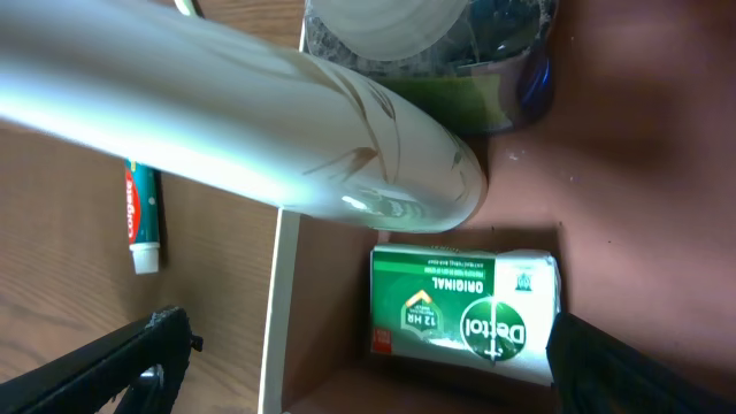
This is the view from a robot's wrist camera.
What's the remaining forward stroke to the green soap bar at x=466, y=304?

0.062 m

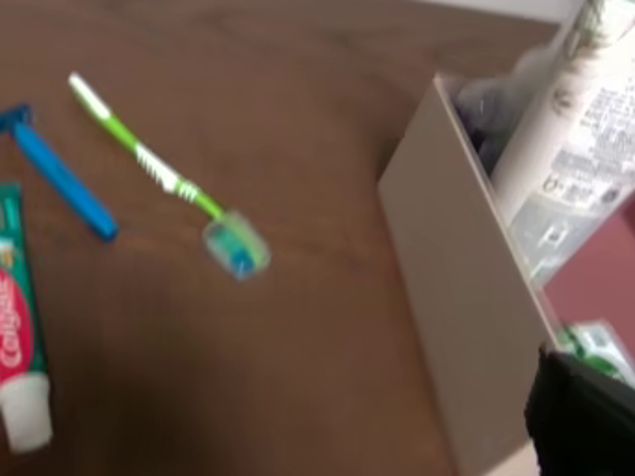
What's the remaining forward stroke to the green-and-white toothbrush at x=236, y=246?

0.206 m

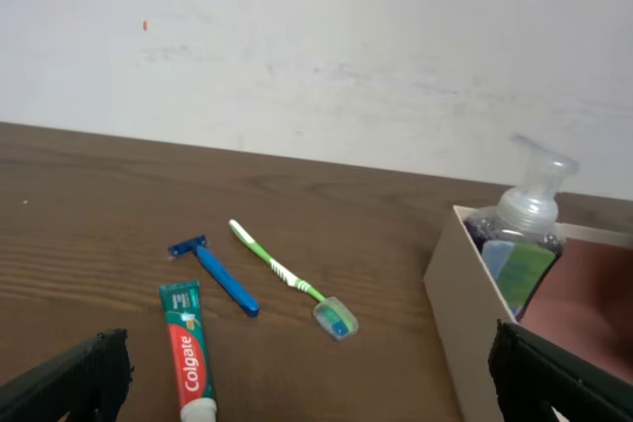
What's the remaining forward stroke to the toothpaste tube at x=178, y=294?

0.185 m

